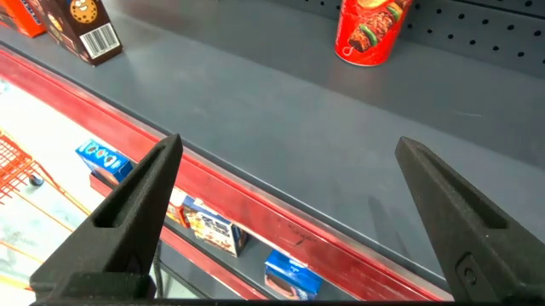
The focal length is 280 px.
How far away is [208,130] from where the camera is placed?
0.768ft

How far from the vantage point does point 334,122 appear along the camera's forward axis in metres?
0.247

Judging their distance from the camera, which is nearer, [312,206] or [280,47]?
[312,206]

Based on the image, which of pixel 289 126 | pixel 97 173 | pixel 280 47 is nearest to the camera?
pixel 289 126

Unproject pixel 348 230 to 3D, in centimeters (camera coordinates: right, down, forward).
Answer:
(5.2, 5.3, 18.4)

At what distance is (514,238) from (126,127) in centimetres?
26.2

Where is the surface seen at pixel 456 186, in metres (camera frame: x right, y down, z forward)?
(0.061, 0.012, 0.090)

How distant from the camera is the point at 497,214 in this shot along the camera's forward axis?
7.8 centimetres

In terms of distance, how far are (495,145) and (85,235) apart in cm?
29.6

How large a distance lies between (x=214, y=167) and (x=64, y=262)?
0.465 ft

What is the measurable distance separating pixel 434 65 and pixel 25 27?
46.3 cm

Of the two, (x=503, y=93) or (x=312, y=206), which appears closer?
(x=312, y=206)

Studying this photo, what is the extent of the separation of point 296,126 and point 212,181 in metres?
0.086

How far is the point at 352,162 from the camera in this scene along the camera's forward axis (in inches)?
8.69

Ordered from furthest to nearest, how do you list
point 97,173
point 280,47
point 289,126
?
1. point 97,173
2. point 280,47
3. point 289,126

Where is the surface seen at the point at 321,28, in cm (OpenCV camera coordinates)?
(6.5, -15.8, 35.3)

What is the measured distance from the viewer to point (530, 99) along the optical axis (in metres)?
0.275

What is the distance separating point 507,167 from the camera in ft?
0.736

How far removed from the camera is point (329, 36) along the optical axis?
1.113ft

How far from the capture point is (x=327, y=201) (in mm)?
197

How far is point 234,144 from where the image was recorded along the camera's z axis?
22.6 centimetres

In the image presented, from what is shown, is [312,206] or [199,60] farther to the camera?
[199,60]
